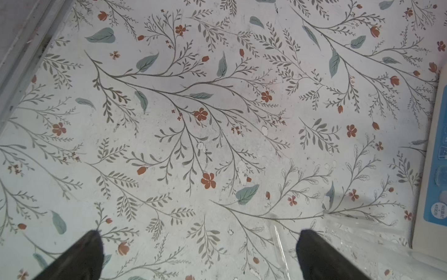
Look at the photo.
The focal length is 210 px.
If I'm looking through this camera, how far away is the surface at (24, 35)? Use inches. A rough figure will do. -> 10
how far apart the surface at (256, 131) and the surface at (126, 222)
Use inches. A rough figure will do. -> 7
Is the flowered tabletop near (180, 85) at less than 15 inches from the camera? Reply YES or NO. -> YES
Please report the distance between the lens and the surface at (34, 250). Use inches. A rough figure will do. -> 8
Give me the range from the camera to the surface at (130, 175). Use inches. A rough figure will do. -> 9
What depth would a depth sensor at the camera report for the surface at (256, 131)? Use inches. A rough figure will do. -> 11
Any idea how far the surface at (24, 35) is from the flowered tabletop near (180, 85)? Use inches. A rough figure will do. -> 9
